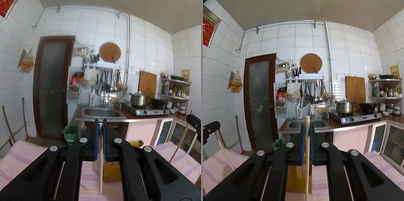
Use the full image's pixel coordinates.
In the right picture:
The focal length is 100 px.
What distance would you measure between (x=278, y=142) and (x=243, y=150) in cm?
97.0

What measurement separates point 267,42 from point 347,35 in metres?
1.644

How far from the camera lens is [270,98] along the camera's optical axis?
1.555m

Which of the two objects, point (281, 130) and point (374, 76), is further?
point (374, 76)

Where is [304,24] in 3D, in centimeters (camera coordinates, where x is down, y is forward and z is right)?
(-153.8, 147.8, 1.4)

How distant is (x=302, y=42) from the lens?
1.502 m

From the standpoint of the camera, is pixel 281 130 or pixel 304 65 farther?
pixel 304 65

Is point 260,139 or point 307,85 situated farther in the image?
point 260,139

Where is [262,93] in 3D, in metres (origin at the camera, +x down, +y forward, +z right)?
(-0.129, 1.561, -0.713)

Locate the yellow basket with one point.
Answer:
(298,177)

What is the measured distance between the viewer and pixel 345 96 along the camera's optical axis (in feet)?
5.065

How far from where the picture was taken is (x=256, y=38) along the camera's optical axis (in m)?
1.483

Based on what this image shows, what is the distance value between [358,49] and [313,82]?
1245mm

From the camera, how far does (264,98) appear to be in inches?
61.63

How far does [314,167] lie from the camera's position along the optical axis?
39.1 centimetres

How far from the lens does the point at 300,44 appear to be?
1.503m

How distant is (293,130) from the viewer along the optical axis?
1002mm

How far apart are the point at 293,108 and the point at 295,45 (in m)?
1.114
